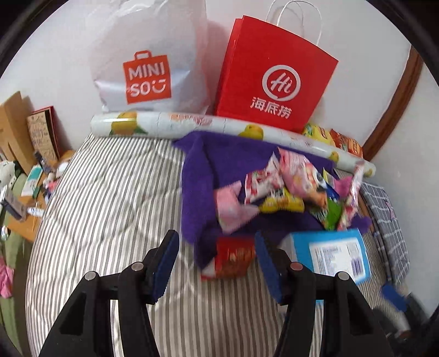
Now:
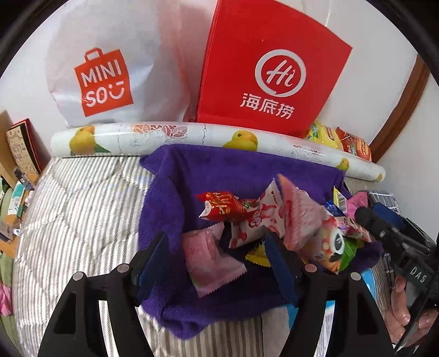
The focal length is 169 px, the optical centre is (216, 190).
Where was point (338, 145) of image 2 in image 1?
[330, 143]
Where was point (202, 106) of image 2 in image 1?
[222, 104]
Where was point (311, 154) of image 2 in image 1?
[305, 146]
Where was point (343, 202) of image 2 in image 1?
[331, 180]
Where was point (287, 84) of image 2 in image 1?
[286, 91]
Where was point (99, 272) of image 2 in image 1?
[138, 221]
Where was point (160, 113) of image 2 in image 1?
[190, 106]
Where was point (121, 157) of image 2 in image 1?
[155, 139]
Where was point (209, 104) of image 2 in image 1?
[227, 104]
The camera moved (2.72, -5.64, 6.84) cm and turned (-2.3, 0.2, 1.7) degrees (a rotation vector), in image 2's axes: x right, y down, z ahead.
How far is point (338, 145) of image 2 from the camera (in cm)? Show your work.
Match in image 1: (330, 143)
Lens distortion: too large to triangulate
Depth ≈ 35.4 cm
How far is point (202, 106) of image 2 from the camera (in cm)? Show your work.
Match in image 1: (222, 104)
Lens distortion: too large to triangulate
Depth ≈ 24.9 cm
